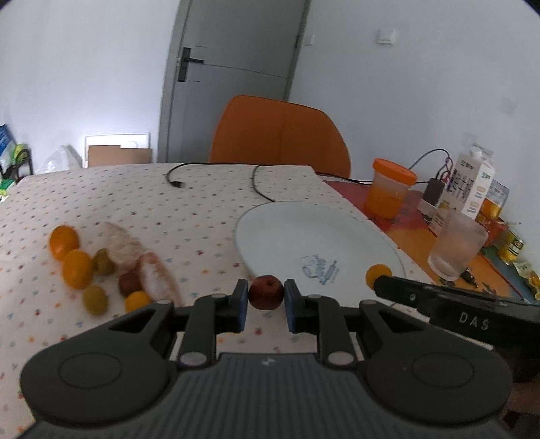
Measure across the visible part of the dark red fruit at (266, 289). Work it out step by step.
Real span ≈ 2.1 cm
Edge pixels: (266, 275), (266, 310)
Apparent span = 310 - 275 = 35 px
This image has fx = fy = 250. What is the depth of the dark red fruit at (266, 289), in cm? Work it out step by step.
Distance from the camera = focal length * real span / apparent span = 250 * 2.1 / 35 = 15.0 cm
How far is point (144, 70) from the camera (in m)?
1.225
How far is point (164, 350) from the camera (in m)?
0.075
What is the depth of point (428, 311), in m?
0.122
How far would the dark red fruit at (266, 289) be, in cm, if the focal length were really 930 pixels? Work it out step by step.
Distance from the camera = focal length * real span / apparent span = 930 * 2.1 / 35 = 55.8 cm
